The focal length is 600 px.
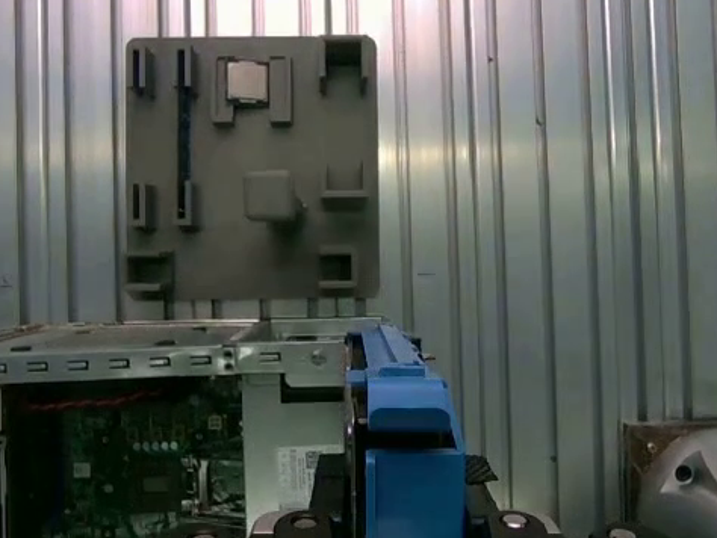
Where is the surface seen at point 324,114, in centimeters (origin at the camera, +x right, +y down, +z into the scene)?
(-2.8, -12.9, 49.6)

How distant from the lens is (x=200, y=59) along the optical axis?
1.612 ft

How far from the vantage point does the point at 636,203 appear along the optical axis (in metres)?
0.516

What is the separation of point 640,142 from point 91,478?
53.5 centimetres

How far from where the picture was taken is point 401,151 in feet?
1.675

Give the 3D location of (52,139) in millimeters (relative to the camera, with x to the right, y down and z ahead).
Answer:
(-257, -109, 498)

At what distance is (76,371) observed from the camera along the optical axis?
0.326 meters

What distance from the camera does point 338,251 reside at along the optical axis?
461mm

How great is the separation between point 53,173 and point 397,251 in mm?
295

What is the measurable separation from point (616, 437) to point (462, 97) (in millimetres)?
319

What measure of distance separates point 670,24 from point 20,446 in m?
0.622

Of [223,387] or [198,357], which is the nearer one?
[198,357]

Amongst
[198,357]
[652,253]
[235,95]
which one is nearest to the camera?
[198,357]

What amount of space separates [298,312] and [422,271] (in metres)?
0.109

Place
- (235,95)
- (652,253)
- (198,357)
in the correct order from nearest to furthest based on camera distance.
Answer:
1. (198,357)
2. (235,95)
3. (652,253)

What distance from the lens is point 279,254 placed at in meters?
0.497

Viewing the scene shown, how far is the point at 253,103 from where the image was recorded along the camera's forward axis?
1.606 ft

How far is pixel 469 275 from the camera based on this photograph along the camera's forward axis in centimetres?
50.8

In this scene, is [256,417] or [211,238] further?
[211,238]

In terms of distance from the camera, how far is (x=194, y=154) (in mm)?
493

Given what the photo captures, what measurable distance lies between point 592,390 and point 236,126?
37.4 centimetres

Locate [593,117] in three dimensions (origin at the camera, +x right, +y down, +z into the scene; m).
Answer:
(0.203, -0.131, 0.512)

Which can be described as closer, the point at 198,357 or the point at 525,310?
the point at 198,357
